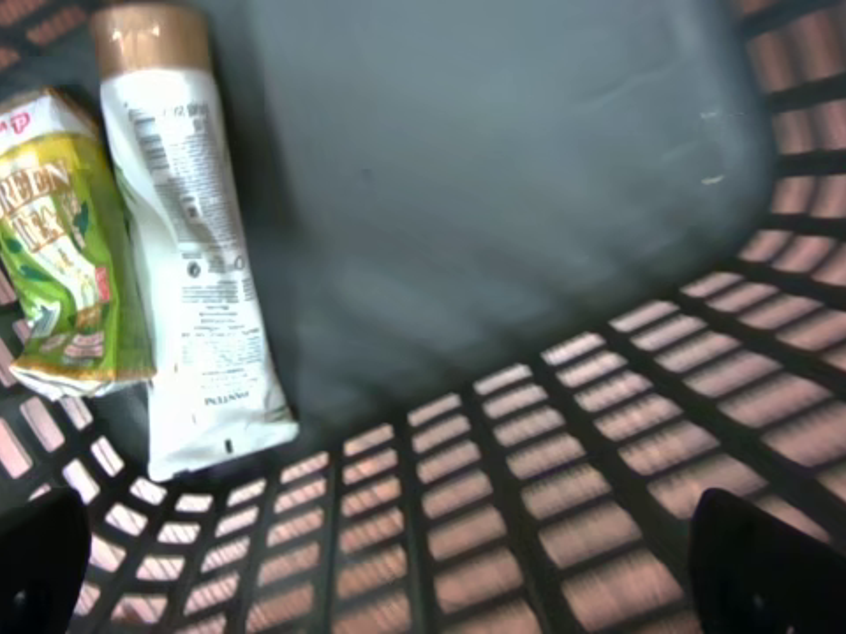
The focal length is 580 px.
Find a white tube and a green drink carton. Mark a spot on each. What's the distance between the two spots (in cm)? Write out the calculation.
White tube: at (194, 247), depth ≈ 25.5 cm
Green drink carton: at (51, 247), depth ≈ 24.3 cm
Difference in the image plane ≈ 5.7 cm
Depth difference = 25.5 − 24.3 = 1.2 cm
Total distance = √(difference in the image plane² + depth difference²) = √(5.7² + 1.2²) = 5.8 cm
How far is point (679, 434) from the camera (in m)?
0.189
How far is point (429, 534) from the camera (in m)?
0.204
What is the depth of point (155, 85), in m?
0.229
